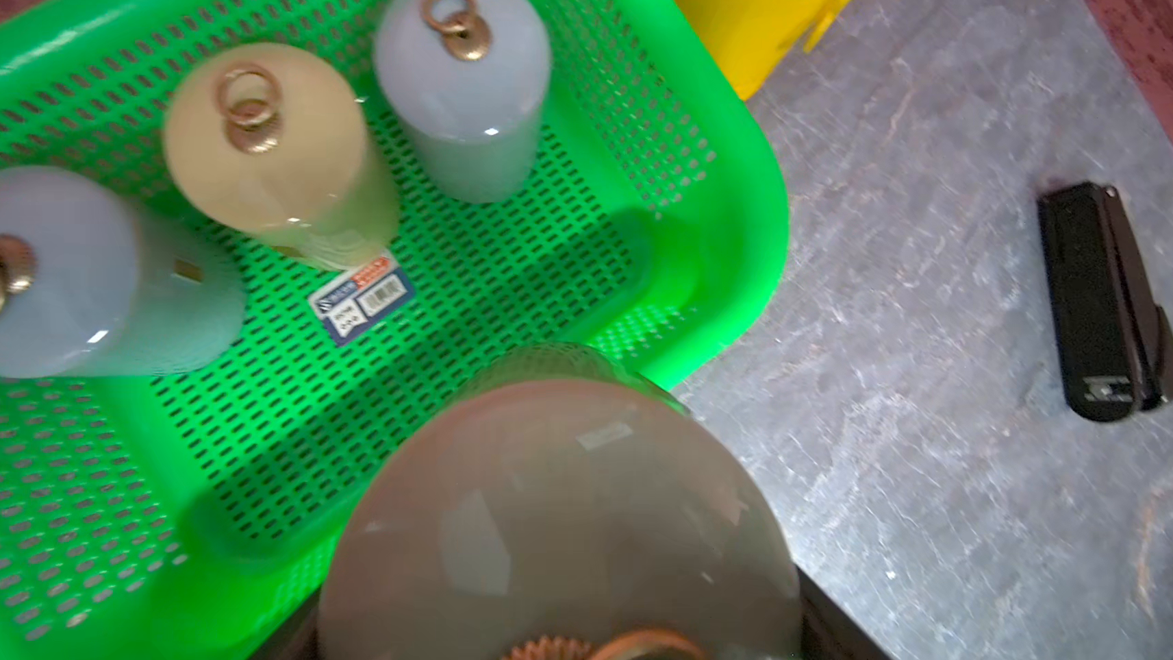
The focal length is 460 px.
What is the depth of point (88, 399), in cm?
24.5
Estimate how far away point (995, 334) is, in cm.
33.2
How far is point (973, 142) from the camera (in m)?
0.35
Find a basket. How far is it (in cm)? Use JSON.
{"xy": [127, 515], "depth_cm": 22.9}
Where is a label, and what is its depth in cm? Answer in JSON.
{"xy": [369, 292], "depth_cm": 28.1}
